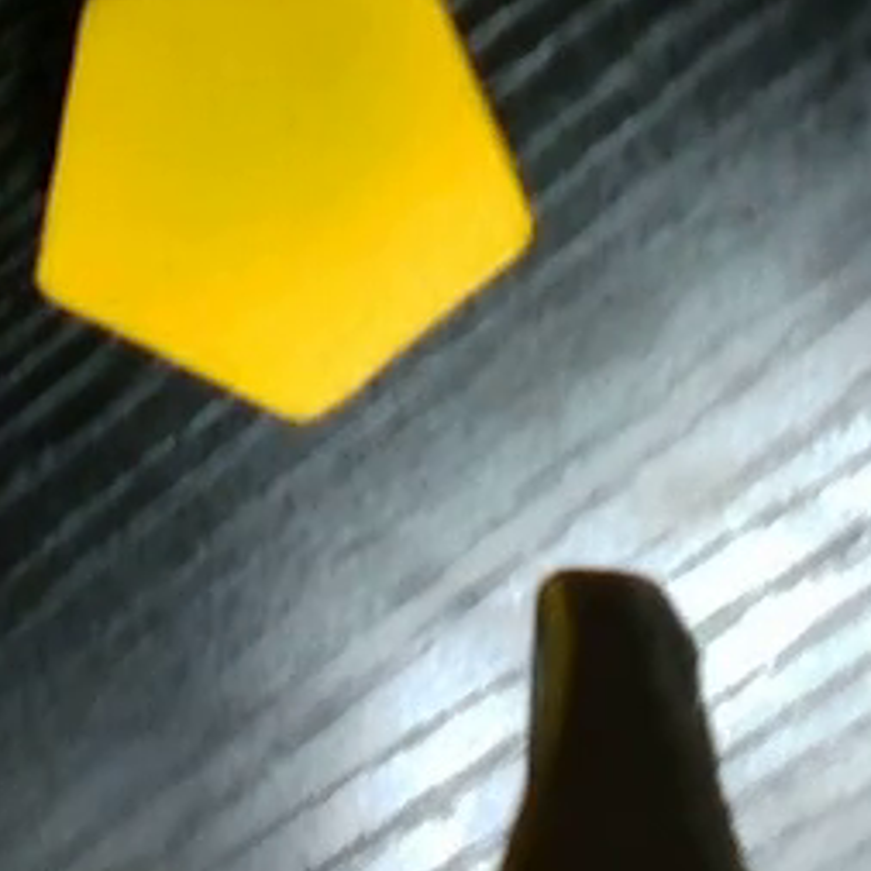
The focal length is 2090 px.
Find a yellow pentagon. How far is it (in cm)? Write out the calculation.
Position in the image: (284, 187)
Edges: (51, 200), (506, 149)
Span in the image = sqrt((506 - 51)^2 + (200 - 149)^2) = 458 px
Real span ≈ 3.3 cm
Depth = focal length * real span / span in the image = 2090 * 3.3 / 458 = 15.1 cm
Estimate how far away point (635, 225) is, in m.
0.162
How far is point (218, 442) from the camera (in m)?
0.168
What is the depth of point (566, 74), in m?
0.158
